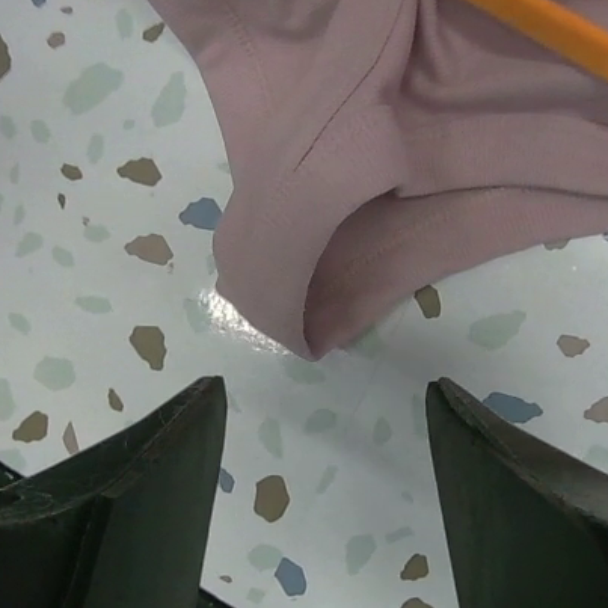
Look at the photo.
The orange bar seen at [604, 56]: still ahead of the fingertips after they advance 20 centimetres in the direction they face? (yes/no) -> no
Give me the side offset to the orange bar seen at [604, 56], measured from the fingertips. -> right by 0.082 metres
